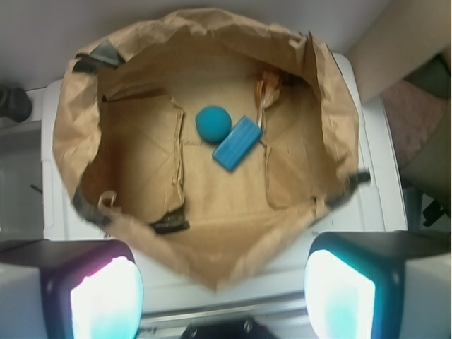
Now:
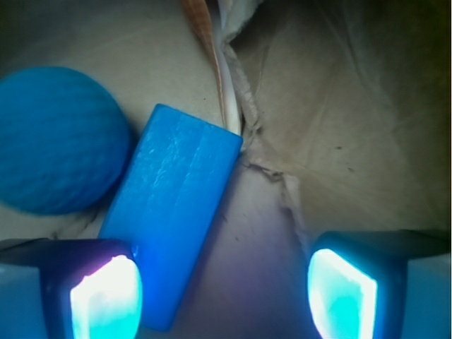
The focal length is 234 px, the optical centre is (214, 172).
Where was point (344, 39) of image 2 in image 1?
[299, 113]
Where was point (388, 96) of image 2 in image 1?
[307, 134]
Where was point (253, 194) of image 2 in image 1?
[257, 149]
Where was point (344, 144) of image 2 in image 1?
[288, 144]
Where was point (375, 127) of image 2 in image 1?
[299, 142]
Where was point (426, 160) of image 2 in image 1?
[312, 156]
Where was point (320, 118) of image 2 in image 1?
[283, 134]
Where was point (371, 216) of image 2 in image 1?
[289, 166]
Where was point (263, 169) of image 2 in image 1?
[262, 143]
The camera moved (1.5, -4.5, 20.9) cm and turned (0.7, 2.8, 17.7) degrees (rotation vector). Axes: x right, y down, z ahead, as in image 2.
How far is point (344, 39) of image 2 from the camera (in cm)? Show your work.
Same point in image 1: (299, 113)
Lens distortion: too large to triangulate
Depth ≈ 8.5 cm
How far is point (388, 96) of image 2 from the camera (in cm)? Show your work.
Same point in image 1: (307, 134)
Lens distortion: too large to triangulate
Depth ≈ 8.4 cm
